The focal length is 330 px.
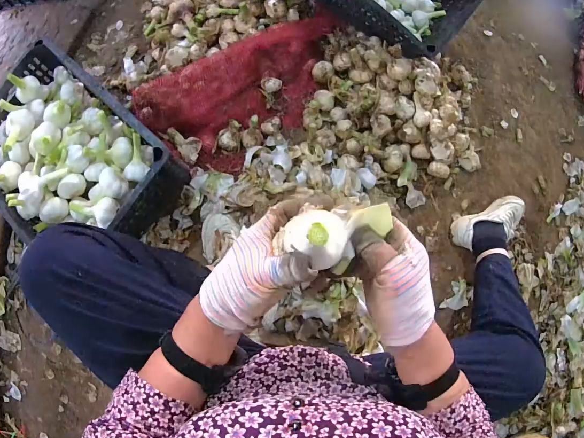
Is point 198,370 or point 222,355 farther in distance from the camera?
point 198,370

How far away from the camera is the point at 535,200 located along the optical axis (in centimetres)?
77.3

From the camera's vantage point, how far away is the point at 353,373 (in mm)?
369

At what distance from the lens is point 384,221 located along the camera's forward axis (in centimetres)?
30.2

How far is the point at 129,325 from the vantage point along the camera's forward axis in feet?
1.092

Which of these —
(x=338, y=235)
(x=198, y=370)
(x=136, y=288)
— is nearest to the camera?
(x=338, y=235)

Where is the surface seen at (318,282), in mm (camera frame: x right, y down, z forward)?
(25, 61, 310)

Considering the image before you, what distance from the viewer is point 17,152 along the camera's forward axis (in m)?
0.466

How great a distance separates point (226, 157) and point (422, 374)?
0.592m

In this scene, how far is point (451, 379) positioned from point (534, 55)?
1245 mm

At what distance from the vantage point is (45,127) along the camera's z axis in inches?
18.20

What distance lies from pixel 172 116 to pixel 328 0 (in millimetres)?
476

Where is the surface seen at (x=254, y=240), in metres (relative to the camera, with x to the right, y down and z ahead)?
(-0.035, 0.020, 0.313)

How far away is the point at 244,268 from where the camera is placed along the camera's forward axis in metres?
0.297

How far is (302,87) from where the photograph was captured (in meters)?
0.767

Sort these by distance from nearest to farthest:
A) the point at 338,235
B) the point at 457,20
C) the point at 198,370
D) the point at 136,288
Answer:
the point at 338,235
the point at 136,288
the point at 198,370
the point at 457,20

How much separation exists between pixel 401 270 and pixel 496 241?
1.703 feet

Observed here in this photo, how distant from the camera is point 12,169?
45.1 cm

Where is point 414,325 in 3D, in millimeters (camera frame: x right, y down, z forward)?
(117, 100, 287)

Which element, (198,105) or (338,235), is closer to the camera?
(338,235)

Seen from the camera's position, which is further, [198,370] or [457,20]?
[457,20]

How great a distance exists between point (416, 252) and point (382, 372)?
155 millimetres

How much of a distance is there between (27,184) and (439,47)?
0.836m
